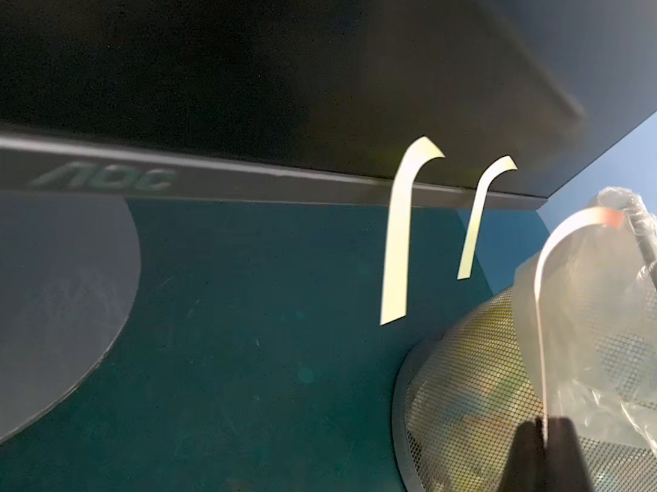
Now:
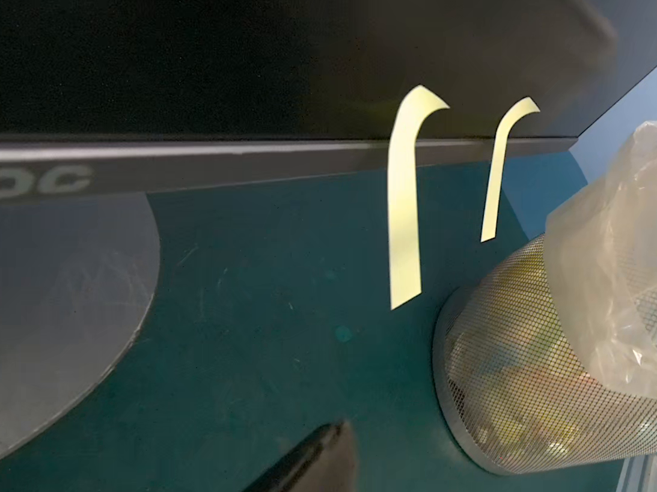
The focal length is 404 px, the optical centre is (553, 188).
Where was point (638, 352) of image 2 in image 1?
[597, 394]
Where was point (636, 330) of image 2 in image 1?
[596, 371]
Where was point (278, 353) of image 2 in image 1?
[239, 389]
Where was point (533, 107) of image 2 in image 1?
[511, 165]
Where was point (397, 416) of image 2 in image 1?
[351, 465]
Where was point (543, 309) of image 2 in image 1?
[508, 355]
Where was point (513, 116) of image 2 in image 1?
[494, 171]
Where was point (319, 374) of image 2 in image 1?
[277, 414]
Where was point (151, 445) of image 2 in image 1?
[100, 474]
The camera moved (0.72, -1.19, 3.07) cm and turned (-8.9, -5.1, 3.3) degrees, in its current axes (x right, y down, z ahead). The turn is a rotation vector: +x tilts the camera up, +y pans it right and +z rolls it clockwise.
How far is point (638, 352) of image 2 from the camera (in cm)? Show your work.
Same point in image 1: (597, 394)
Lens distortion: small, but non-square pixels can throw off triangulation
Depth ≈ 24.4 cm
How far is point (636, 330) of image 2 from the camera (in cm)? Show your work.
Same point in image 1: (596, 371)
Lens distortion: small, but non-square pixels can throw off triangulation
Depth ≈ 24.5 cm
